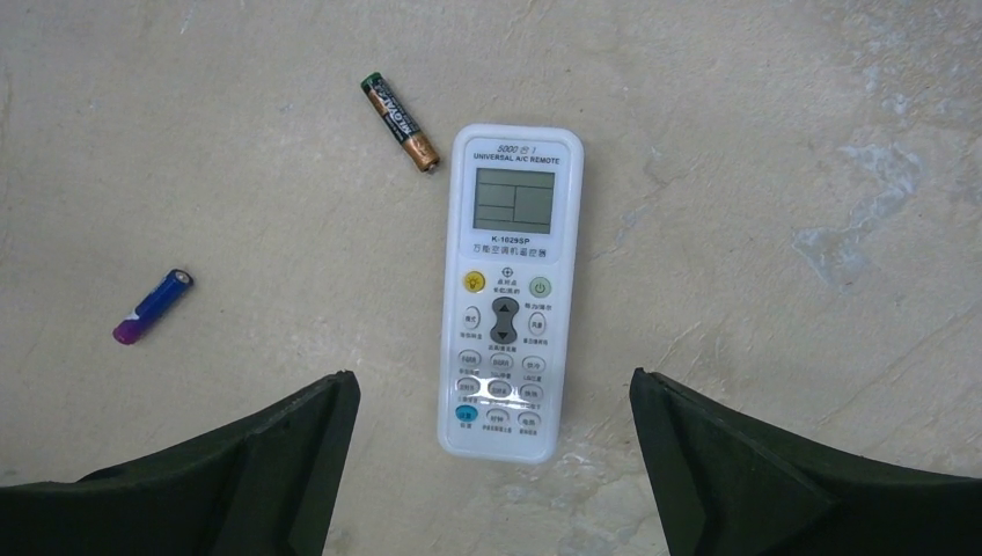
Question: Suppose the camera sits at the origin with axes x right, y down, z forward. Where, in m, is the small white oblong remote control?
Answer: (0.006, -0.043, 0.184)

Question: What translation, in m, carries the fingertip point onto the purple-blue battery? Express it along the camera axes: x right, y down, z forward.
Answer: (-0.140, -0.028, 0.072)

